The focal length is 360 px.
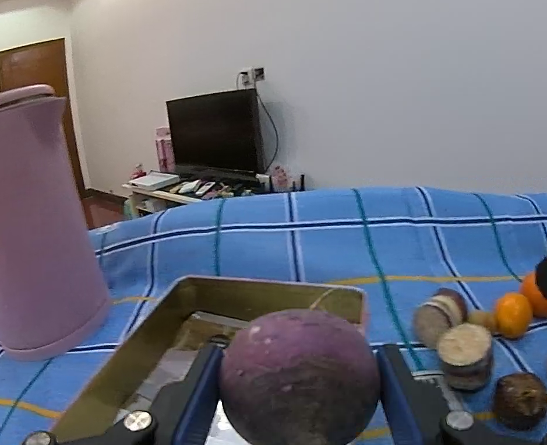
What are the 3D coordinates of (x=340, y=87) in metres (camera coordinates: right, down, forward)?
(0.287, -0.609, 1.492)

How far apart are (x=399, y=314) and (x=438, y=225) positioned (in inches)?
5.26

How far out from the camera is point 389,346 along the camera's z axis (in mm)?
105

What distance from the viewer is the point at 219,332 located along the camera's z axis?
0.896ft

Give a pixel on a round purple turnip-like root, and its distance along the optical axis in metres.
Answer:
[301,382], 0.086 metres

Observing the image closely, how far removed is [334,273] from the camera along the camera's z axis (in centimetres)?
32.3

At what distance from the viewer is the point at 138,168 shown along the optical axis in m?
2.41

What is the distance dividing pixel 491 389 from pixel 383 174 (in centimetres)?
137.8

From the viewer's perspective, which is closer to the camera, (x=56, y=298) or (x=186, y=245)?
(x=56, y=298)

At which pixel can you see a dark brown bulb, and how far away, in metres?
(519, 400), 0.154 metres

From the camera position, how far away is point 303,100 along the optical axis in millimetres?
1638

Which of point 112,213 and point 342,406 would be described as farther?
point 112,213

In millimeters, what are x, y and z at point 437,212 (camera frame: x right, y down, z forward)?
(183, -14, 369)

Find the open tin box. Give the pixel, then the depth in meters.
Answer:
[216,289], 0.276 meters

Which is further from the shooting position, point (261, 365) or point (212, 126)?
point (212, 126)

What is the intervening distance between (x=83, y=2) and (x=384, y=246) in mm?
4270

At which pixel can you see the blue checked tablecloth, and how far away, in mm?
(426, 237), 354 mm

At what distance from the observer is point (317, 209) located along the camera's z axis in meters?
0.39

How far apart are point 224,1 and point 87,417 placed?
212.3cm

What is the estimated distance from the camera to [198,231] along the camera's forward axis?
14.88 inches

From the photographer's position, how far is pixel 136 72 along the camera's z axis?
100.01 inches

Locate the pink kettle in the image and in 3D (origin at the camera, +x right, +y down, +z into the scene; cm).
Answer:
(18, 225), at (-20.6, -0.4, 23.4)
